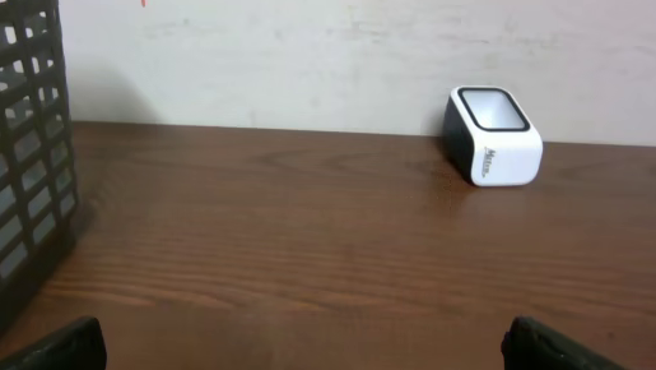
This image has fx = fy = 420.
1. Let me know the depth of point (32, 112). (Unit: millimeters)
261 mm from the camera.
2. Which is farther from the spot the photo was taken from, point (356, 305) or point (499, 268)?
Point (499, 268) is more distant.
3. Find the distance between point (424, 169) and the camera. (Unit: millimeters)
Its depth is about 544 mm.
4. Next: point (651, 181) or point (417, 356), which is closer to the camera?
Point (417, 356), by the look of it.
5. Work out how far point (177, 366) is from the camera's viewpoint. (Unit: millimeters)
268 mm or so.
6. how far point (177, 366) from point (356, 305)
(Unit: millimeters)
I get 141 mm.
